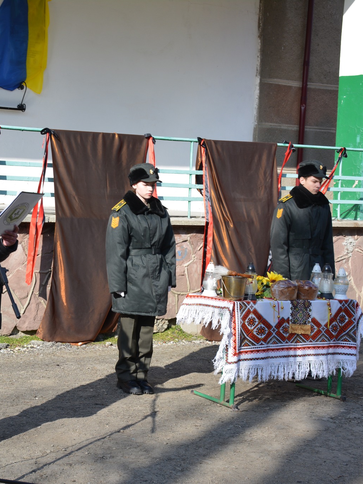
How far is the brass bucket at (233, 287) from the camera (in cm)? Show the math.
Edge pixels: (221, 278), (247, 278)
Real size: about 20.5 cm
Size in the image = 247 - 221 = 26 px
Focal length: about 640 px
Distance = focal length * real size / size in the image = 640 * 20.5 / 26 = 504.6 cm
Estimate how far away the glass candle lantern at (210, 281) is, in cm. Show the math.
Edge pixels: (210, 261), (209, 296)
Real size: about 28.4 cm
Size in the image = sqrt((210 - 209)^2 + (296 - 261)^2) = 35 px
Distance = focal length * real size / size in the image = 640 * 28.4 / 35 = 519.3 cm
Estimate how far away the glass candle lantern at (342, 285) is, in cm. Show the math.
Edge pixels: (341, 267), (341, 299)
Real size: about 28.0 cm
Size in the image = 299 - 267 = 32 px
Distance = focal length * real size / size in the image = 640 * 28.0 / 32 = 560.0 cm
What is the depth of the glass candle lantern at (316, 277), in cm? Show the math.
Edge pixels: (318, 263), (316, 286)
Real size: about 20.3 cm
Size in the image = sqrt((318 - 316)^2 + (286 - 263)^2) = 23 px
Distance = focal length * real size / size in the image = 640 * 20.3 / 23 = 564.9 cm
